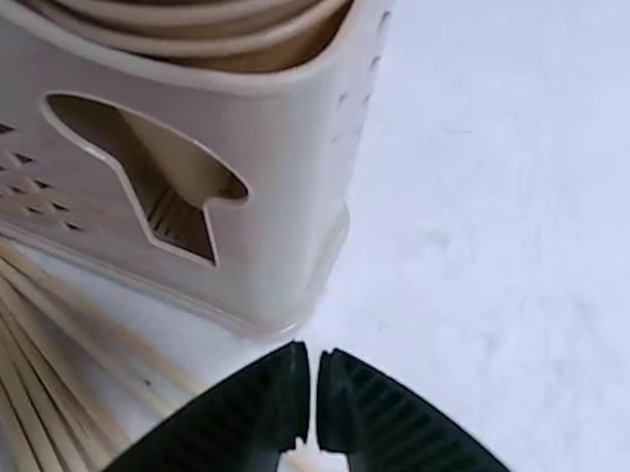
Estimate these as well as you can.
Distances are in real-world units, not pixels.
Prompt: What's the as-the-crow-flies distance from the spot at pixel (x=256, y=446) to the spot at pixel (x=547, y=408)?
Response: ~17.4cm

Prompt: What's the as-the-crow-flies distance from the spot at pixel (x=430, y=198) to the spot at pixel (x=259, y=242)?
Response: ~12.1cm

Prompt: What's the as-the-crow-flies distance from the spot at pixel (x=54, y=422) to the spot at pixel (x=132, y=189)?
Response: ~10.5cm

